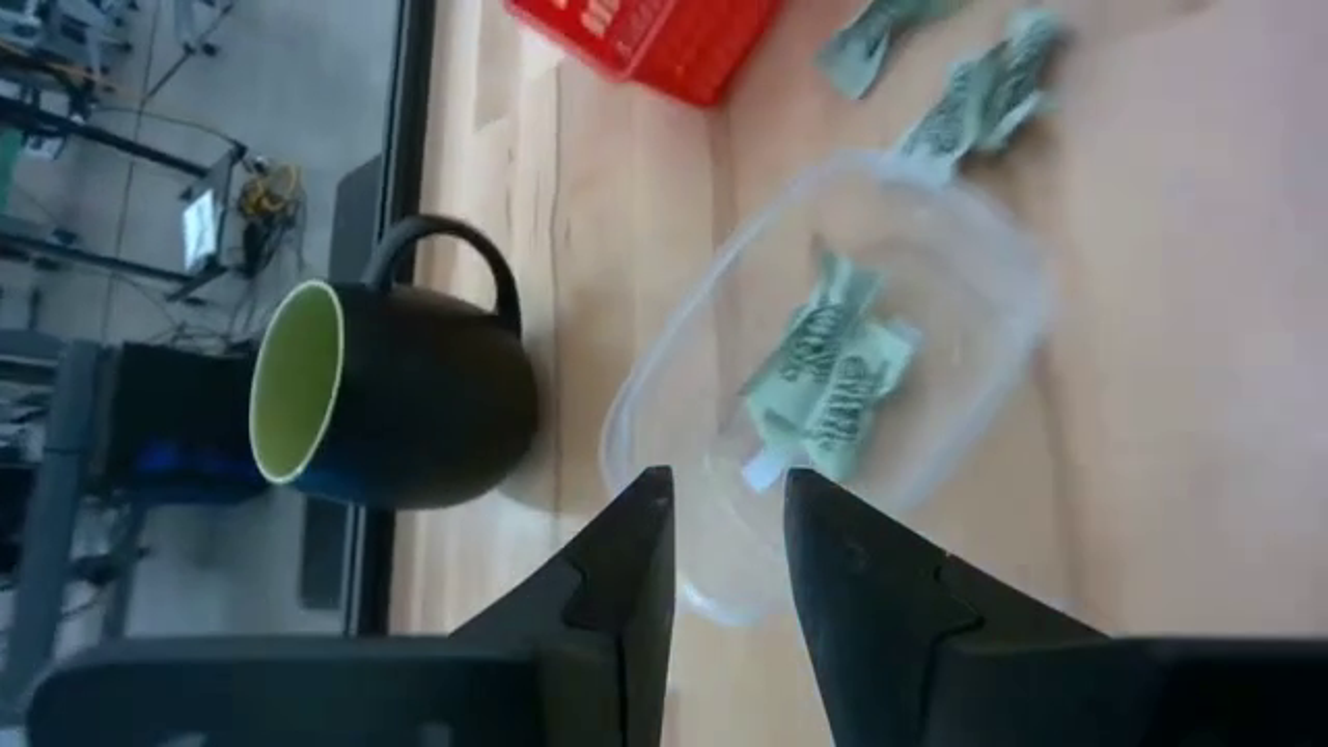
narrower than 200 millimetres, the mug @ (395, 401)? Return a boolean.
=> True
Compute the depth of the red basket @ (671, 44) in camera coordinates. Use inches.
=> It's about 10.3 inches away.
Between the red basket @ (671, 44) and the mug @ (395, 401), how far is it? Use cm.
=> approx 17.6 centimetres
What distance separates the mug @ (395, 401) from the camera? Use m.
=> Close to 0.262 metres.
